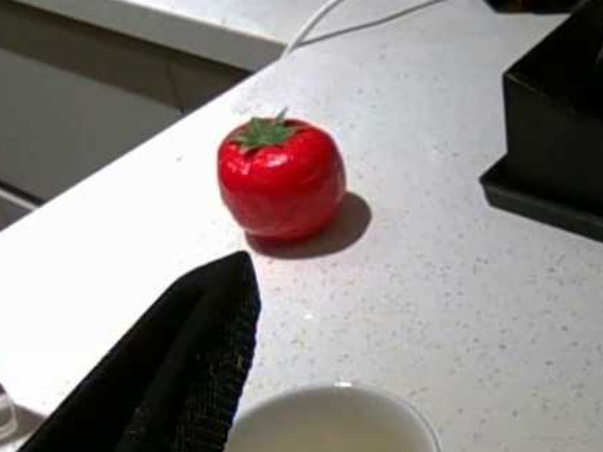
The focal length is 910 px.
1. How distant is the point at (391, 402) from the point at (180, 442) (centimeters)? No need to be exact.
25 cm
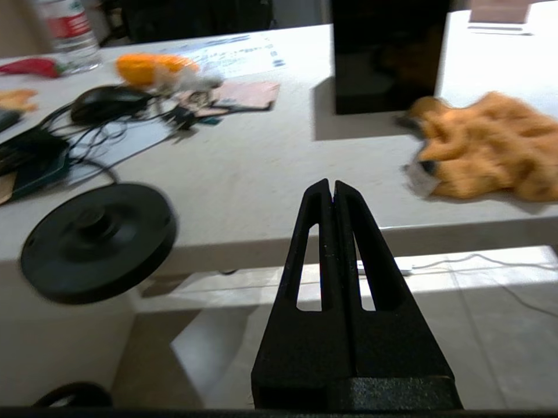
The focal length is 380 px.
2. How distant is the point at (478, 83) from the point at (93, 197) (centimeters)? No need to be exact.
52 cm
